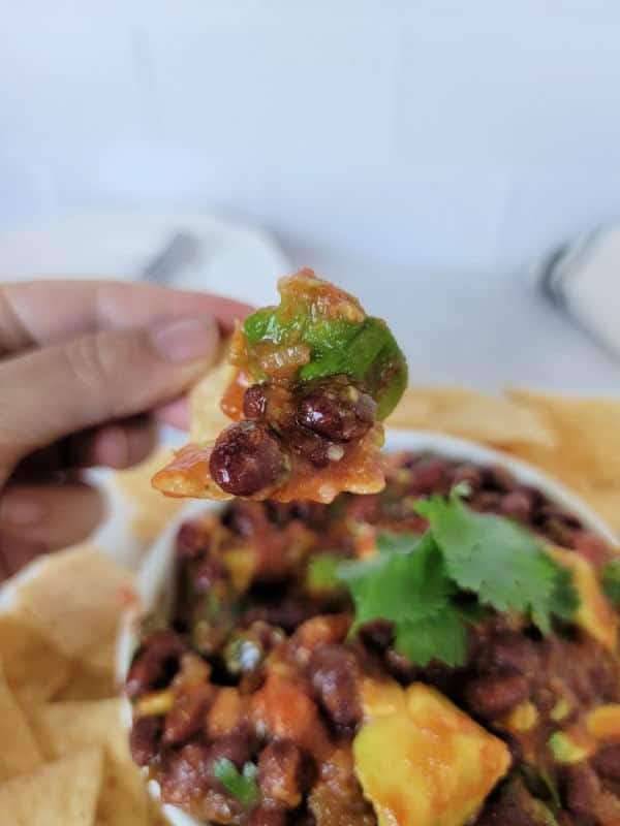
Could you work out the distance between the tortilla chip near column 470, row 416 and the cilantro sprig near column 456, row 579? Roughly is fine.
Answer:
approximately 5 inches
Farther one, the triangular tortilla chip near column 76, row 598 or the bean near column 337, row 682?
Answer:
the triangular tortilla chip
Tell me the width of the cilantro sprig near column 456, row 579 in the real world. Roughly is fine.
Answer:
approximately 2 inches
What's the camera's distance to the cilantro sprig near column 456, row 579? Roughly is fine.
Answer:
approximately 10 inches
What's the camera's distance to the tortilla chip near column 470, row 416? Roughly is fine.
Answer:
approximately 14 inches
